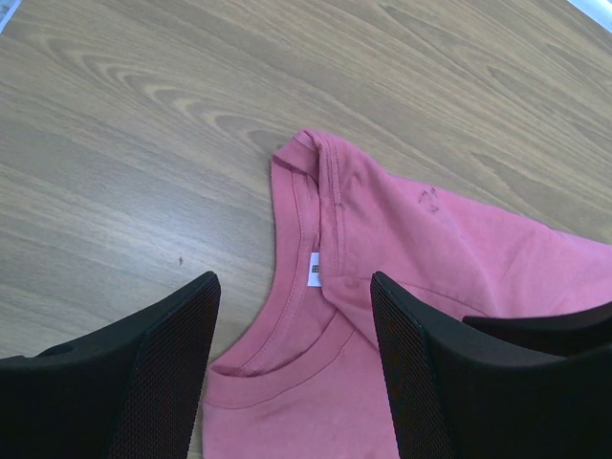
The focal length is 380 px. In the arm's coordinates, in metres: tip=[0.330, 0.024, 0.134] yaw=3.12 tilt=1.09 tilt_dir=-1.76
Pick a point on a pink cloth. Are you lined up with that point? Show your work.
Pink cloth: pixel (296, 391)
Going straight down, the gripper lands at: (246, 286)
Error right in the picture ≈ 0.037 m
Error up in the picture ≈ -0.074 m
Picture right, in the arm's axes = (cos(yaw), sin(yaw)) = (cos(3.12), sin(3.12)) = (-1.000, 0.022)
Picture up, in the arm's axes = (-sin(yaw), cos(yaw)) = (-0.022, -1.000)
Move = error right × picture right + error up × picture up = 0.037 × (-1.000, 0.022) + (-0.074) × (-0.022, -1.000) = (-0.035, 0.075) m
New position = tip + move = (0.330, 0.024) + (-0.035, 0.075) = (0.295, 0.099) m
Length of the move = √((-0.035)² + 0.075²) = 0.083 m
Lined up (within 0.02 m)? 0.083 ≥ 0.02, so no
